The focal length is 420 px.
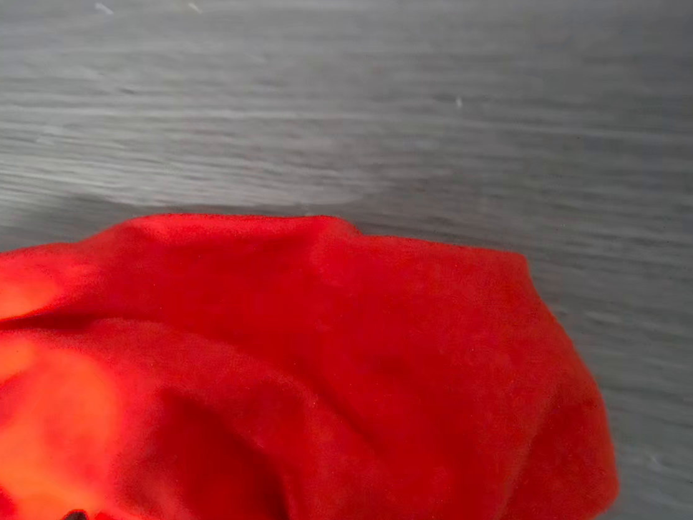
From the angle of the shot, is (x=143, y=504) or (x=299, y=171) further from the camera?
(x=299, y=171)

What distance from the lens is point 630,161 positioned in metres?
0.104

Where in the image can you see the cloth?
(235,369)

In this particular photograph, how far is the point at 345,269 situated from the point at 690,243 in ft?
0.228

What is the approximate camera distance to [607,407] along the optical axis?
0.349 ft

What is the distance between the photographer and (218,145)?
0.386 feet

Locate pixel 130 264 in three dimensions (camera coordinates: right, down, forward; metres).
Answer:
(-0.062, 0.001, 0.110)

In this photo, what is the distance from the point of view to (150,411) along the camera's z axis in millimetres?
94

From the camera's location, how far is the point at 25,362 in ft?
0.345

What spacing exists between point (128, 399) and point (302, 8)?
10.4 cm

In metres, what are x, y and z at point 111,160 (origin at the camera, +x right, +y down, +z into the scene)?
(-0.075, -0.030, 0.124)

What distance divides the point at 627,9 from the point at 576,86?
15 mm

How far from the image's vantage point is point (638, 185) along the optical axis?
104mm

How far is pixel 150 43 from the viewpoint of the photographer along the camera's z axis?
4.72 inches

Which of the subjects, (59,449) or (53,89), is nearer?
(59,449)

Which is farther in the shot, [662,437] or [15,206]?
[15,206]

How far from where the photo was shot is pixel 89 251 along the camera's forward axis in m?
0.110

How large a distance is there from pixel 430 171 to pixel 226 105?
0.190 ft
